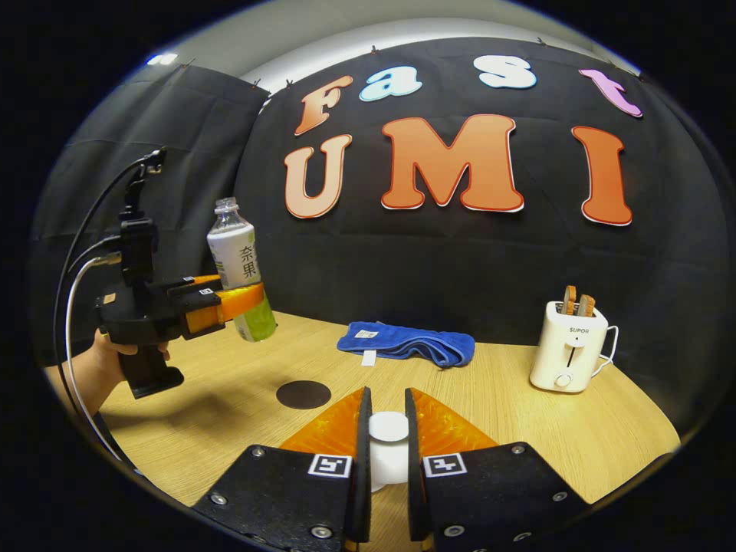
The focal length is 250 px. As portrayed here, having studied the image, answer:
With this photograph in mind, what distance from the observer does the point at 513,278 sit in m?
0.474

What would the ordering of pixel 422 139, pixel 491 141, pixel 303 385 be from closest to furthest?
pixel 303 385
pixel 491 141
pixel 422 139

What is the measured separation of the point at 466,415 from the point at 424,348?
0.220 metres

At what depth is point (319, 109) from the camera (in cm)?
68.6

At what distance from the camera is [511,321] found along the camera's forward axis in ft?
1.628

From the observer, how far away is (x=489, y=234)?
0.481 m

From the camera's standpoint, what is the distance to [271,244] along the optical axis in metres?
0.817

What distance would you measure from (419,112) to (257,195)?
0.676m

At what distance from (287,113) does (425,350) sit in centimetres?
111.2

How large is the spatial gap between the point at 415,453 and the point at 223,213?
288 mm

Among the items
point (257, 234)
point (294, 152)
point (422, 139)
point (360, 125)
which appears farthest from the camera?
point (257, 234)

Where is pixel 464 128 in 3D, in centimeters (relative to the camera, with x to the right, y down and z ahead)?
(22.4, -40.7, 45.4)

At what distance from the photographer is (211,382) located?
34.7cm

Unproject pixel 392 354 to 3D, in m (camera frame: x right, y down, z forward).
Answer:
(0.052, 0.198, 0.515)

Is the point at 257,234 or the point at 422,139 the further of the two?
the point at 257,234

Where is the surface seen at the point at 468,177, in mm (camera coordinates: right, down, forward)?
(221, -255, 478)

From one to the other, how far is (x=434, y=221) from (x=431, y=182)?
0.108 m

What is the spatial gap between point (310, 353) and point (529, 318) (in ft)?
1.707

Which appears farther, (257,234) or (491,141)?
(257,234)

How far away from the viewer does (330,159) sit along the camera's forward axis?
662 mm

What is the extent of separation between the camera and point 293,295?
794 millimetres

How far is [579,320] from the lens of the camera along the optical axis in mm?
259

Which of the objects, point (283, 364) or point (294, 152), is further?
point (294, 152)
